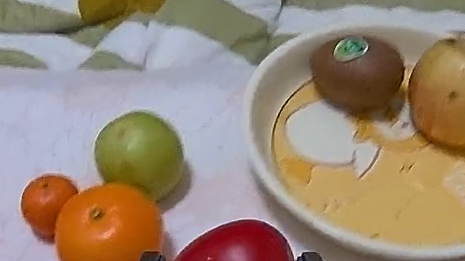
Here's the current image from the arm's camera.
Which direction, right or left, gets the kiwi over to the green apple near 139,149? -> left
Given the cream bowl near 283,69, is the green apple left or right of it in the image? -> left
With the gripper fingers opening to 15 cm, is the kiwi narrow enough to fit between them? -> yep
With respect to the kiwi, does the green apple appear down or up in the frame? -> down
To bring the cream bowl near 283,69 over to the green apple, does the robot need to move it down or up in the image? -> down
